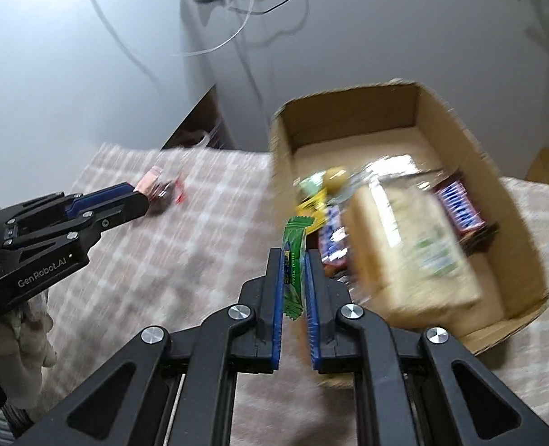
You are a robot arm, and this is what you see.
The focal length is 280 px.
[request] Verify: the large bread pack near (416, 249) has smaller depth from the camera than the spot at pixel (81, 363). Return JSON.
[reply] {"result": true}
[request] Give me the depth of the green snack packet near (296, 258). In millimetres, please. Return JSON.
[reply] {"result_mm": 126}
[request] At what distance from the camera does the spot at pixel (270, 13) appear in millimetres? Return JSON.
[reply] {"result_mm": 487}
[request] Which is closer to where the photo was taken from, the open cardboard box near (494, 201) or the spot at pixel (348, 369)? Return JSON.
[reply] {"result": "spot at pixel (348, 369)"}
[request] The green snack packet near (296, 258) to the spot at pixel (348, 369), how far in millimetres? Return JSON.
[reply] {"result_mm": 62}
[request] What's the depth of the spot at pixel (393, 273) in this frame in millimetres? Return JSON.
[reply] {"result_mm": 143}
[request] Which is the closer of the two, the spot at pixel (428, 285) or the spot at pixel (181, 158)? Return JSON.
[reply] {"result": "spot at pixel (428, 285)"}
